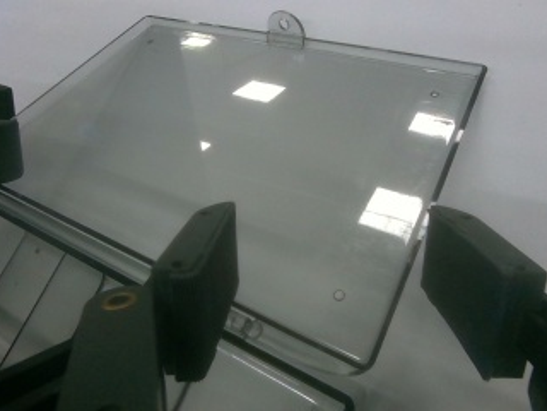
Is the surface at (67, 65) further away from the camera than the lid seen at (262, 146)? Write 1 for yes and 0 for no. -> 1
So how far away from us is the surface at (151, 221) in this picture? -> 17.4 cm
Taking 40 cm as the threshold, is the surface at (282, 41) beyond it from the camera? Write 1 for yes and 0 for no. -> 0
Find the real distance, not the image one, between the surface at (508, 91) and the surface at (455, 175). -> 4.1 cm
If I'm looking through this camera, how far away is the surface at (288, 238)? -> 14.9 cm
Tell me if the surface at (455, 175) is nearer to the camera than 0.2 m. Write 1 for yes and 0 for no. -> 1
